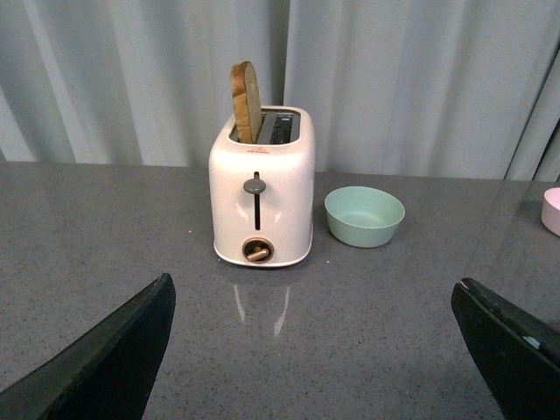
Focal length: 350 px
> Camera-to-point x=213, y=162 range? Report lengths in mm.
395mm
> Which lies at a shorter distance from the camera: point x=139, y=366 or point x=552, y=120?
point x=139, y=366
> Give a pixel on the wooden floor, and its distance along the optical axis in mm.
not found
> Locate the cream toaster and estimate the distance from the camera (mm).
x=261, y=197, 389mm
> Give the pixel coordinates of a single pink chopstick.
single pink chopstick not found
